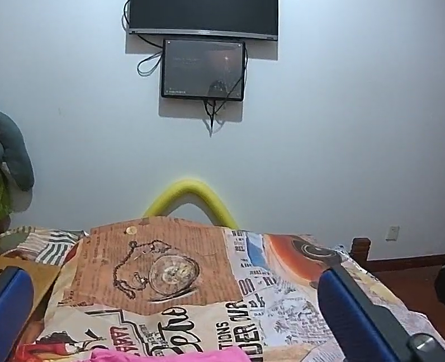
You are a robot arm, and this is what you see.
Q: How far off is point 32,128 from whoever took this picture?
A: 161.6cm
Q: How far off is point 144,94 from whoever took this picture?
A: 164.8cm
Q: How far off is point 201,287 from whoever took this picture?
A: 80.0cm
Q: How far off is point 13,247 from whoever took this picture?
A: 98.4cm
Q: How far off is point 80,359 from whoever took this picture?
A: 46.6cm
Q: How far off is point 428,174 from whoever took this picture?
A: 191.7cm
